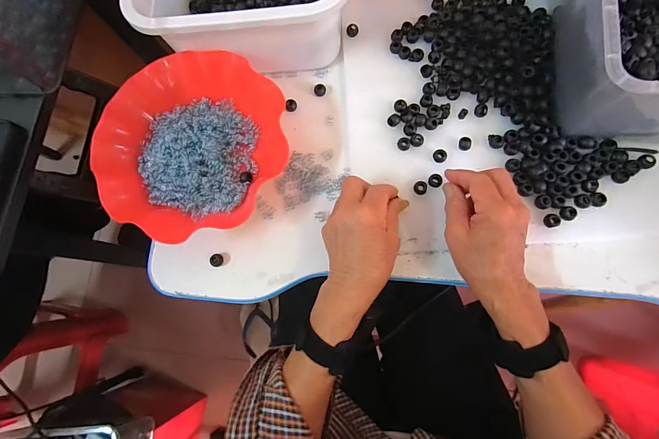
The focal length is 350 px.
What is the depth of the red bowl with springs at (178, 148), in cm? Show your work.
Opposite edges: (89, 148), (288, 148)
Actual size ≈ 23.6 cm
Size in the image = 288 - 89 = 199 px
Distance from the camera = focal length · actual size / size in the image = 350 · 23.6 / 199 = 41.5 cm
